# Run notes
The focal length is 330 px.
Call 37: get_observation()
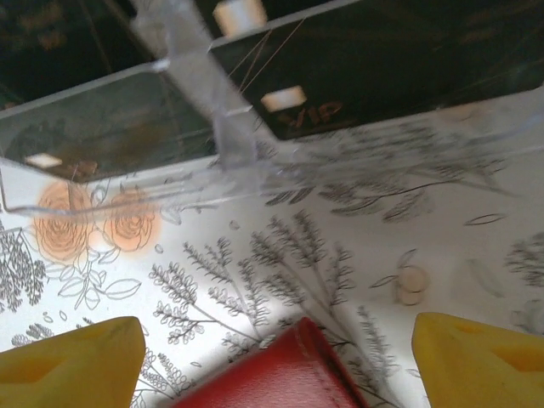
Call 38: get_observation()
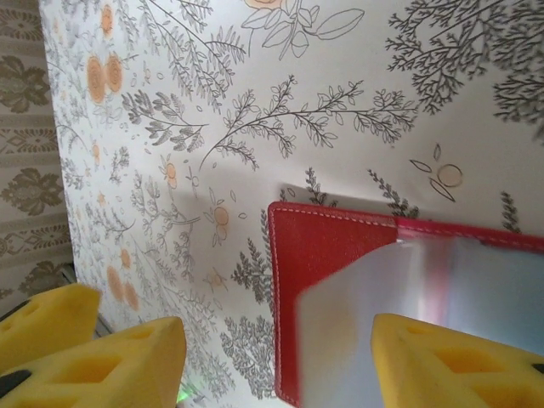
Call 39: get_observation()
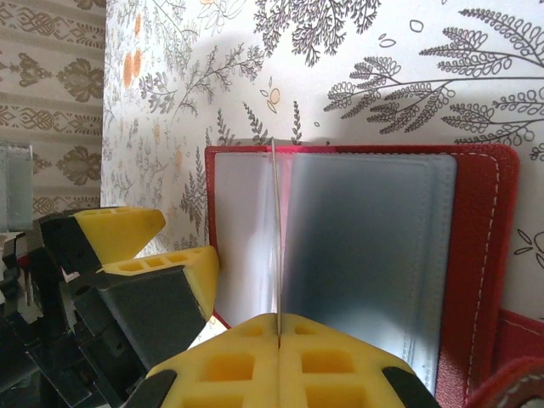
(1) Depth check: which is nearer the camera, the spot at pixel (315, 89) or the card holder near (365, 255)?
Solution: Pretty sure it's the card holder near (365, 255).
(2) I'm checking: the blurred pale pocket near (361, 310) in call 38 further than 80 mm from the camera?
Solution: yes
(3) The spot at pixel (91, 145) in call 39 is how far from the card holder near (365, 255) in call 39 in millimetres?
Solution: About 595 mm, straight-line.
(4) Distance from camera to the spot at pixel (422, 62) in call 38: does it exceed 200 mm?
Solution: no
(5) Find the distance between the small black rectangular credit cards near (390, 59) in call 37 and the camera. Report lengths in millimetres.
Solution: Roughly 86 mm.
